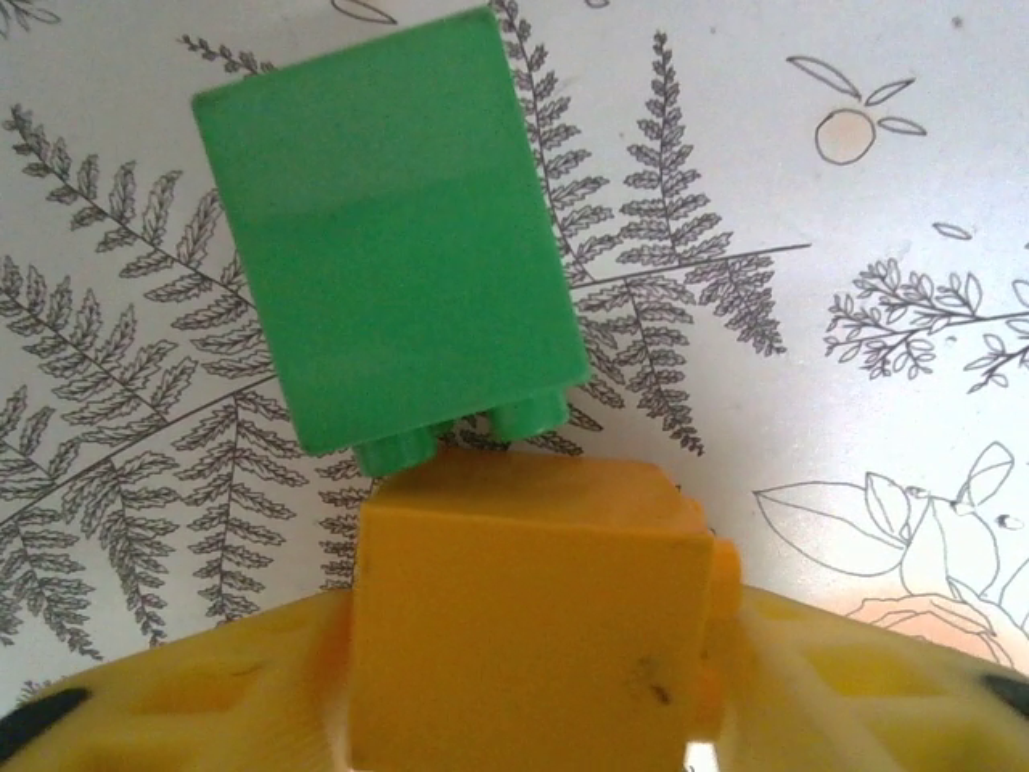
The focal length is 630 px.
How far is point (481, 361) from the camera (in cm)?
6.4
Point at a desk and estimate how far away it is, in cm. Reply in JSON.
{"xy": [836, 193], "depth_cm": 9.2}
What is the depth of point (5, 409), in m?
0.098
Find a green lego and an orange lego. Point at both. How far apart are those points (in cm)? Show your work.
Green lego: at (386, 225), depth ≈ 6.3 cm
Orange lego: at (523, 579), depth ≈ 6.8 cm
Offset across the image ≈ 4.0 cm
Depth offset = 6.8 − 6.3 = 0.5 cm
Straight-line distance = √(offset across the image² + depth offset²) = √(4.0² + 0.5²) = 4.0 cm
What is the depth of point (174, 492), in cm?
9.9
